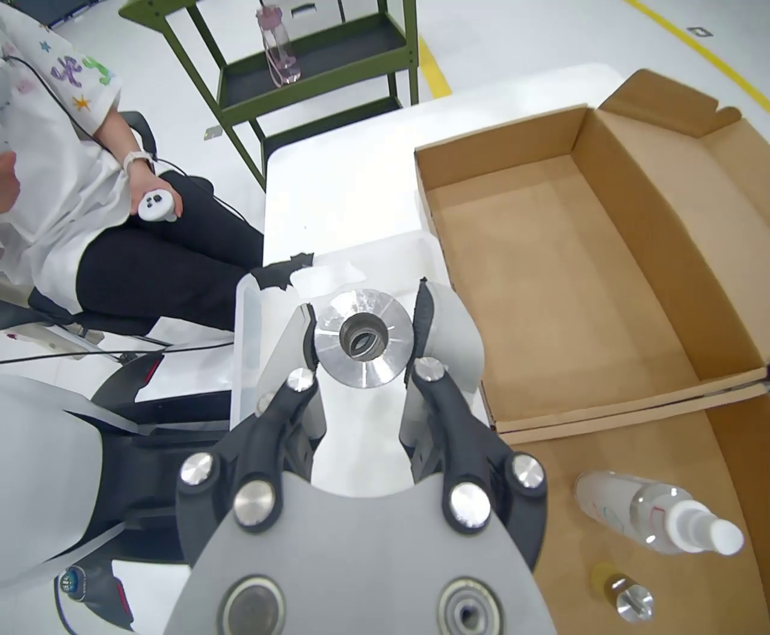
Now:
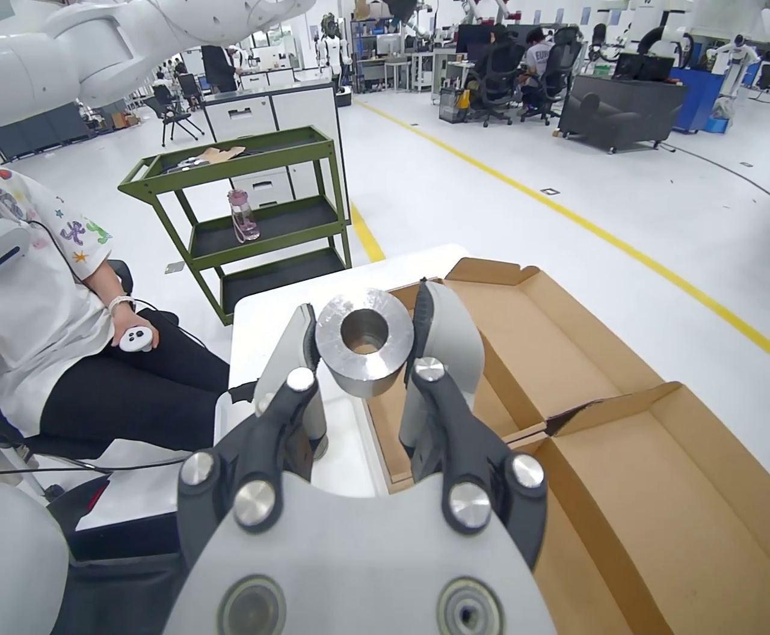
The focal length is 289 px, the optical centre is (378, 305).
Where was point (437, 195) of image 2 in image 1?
[538, 25]
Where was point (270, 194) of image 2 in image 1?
[314, 22]
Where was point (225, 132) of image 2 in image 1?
out of view
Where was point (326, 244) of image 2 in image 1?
[384, 96]
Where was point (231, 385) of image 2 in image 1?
[265, 261]
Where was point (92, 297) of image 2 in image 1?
[105, 155]
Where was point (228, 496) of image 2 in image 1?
on the gripper
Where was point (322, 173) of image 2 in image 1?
out of view
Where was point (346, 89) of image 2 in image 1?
out of view
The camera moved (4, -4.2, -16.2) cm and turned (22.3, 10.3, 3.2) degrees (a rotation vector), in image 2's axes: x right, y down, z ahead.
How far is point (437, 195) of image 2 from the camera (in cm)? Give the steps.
In image 1: (538, 25)
Lens distortion: too large to triangulate
Depth: about 230.6 cm
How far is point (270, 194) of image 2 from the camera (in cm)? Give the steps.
In image 1: (314, 22)
Lens distortion: too large to triangulate
Depth: about 176.4 cm
